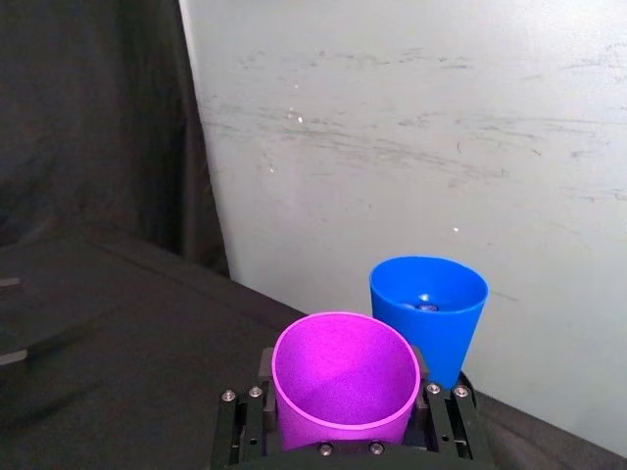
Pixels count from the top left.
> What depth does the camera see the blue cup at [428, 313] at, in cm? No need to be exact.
It's about 18 cm away.
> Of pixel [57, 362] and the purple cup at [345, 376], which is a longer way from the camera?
The farther one is pixel [57, 362].
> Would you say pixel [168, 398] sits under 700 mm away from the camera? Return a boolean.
true
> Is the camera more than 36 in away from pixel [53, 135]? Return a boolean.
false
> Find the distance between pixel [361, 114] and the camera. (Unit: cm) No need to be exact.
I'd say 64 cm.
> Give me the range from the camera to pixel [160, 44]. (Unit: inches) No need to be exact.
31 in.
